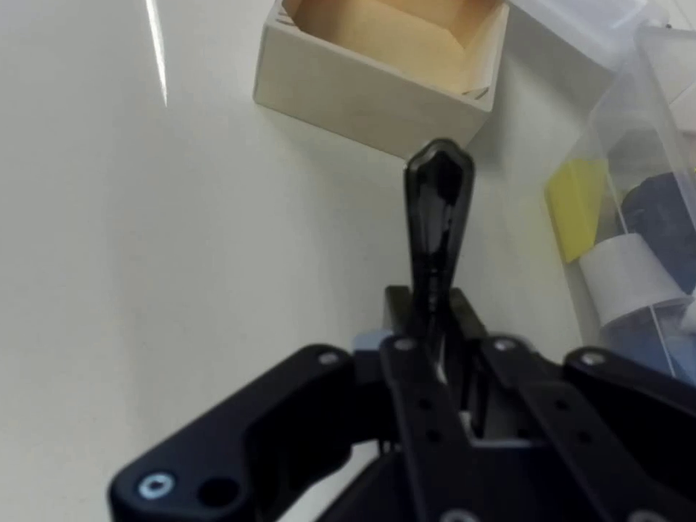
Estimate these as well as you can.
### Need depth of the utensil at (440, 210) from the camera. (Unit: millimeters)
155 mm.

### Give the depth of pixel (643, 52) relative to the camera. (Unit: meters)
Depth: 0.269 m.

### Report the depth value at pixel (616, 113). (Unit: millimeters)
It's roughly 295 mm from the lens.

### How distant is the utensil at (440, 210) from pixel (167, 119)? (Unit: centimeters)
Somewhere around 21.3 cm.

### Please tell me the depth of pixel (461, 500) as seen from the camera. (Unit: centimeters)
It's about 7.3 cm away.

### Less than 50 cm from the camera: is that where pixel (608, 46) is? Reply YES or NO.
YES

